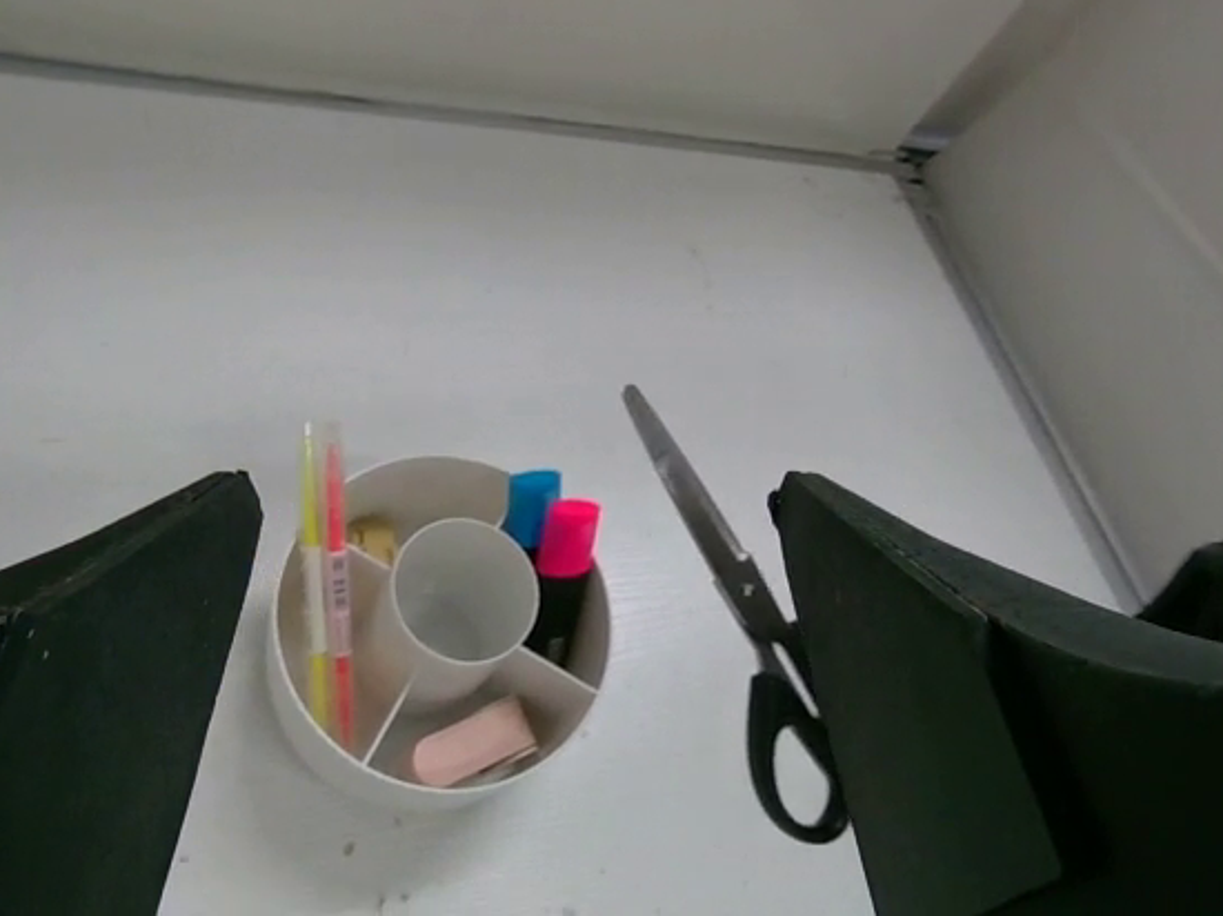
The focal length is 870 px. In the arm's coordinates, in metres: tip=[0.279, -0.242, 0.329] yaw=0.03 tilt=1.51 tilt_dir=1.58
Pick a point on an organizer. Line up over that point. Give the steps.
Organizer: pixel (419, 492)
Going straight down, the gripper lands at: (315, 813)
Offset right in the picture ≈ 0.023 m
Offset up in the picture ≈ 0.132 m
Picture right, in the arm's axes = (cos(yaw), sin(yaw)) = (cos(0.03), sin(0.03)) = (1.000, 0.030)
Picture up, in the arm's axes = (-sin(yaw), cos(yaw)) = (-0.030, 1.000)
Move = offset right · picture right + offset up · picture up = 0.023 · (1.000, 0.030) + 0.132 · (-0.030, 1.000) = (0.019, 0.133) m
Target = tip + move = (0.279, -0.242) + (0.019, 0.133) = (0.298, -0.109) m
Distance to move = √(0.019² + 0.133²) = 0.134 m
Already lined up (within 0.02 m)? 0.134 ≥ 0.02, so no
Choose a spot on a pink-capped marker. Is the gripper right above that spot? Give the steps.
Pink-capped marker: pixel (572, 521)
Going straight down, the gripper lands at: (315, 813)
Offset right in the picture ≈ 0.085 m
Offset up in the picture ≈ 0.103 m
Picture right, in the arm's axes = (cos(yaw), sin(yaw)) = (cos(0.03), sin(0.03)) = (1.000, 0.030)
Picture up, in the arm's axes = (-sin(yaw), cos(yaw)) = (-0.030, 1.000)
Move = offset right · picture right + offset up · picture up = 0.085 · (1.000, 0.030) + 0.103 · (-0.030, 1.000) = (0.082, 0.106) m
Target = tip + move = (0.279, -0.242) + (0.082, 0.106) = (0.361, -0.136) m
Distance to move = √(0.082² + 0.106²) = 0.134 m
Lined up (within 0.02 m)? 0.134 ≥ 0.02, so no
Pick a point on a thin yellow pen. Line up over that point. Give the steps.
Thin yellow pen: pixel (310, 543)
Going straight down, the gripper lands at: (315, 813)
Offset right in the picture ≈ -0.024 m
Offset up in the picture ≈ 0.086 m
Picture right, in the arm's axes = (cos(yaw), sin(yaw)) = (cos(0.03), sin(0.03)) = (1.000, 0.030)
Picture up, in the arm's axes = (-sin(yaw), cos(yaw)) = (-0.030, 1.000)
Move = offset right · picture right + offset up · picture up = -0.024 · (1.000, 0.030) + 0.086 · (-0.030, 1.000) = (-0.027, 0.085) m
Target = tip + move = (0.279, -0.242) + (-0.027, 0.085) = (0.252, -0.157) m
Distance to move = √((-0.027)² + 0.085²) = 0.089 m
Already lined up (within 0.02 m)? 0.089 ≥ 0.02, so no
